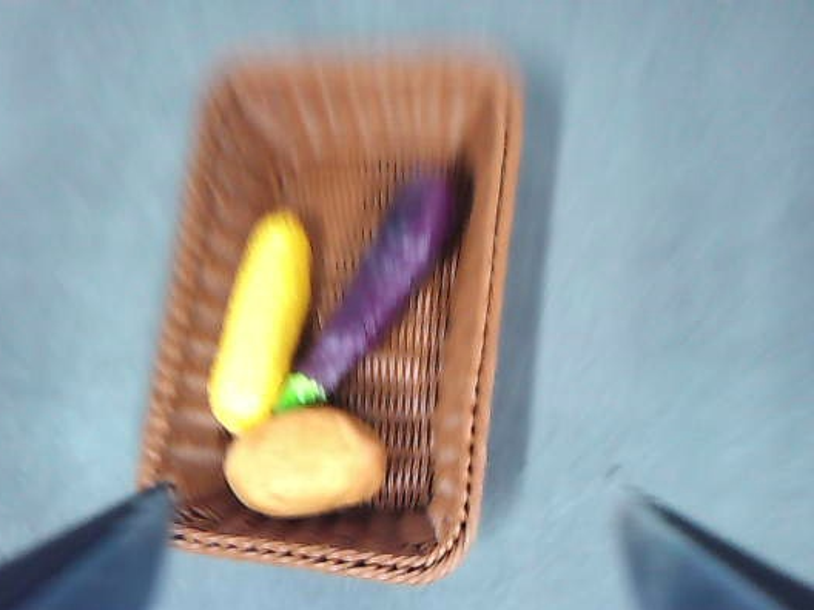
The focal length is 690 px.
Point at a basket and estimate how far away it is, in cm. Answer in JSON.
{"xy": [352, 139], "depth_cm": 45.1}
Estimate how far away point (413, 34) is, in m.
0.471
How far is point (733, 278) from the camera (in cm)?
42.2
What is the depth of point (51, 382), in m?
0.481
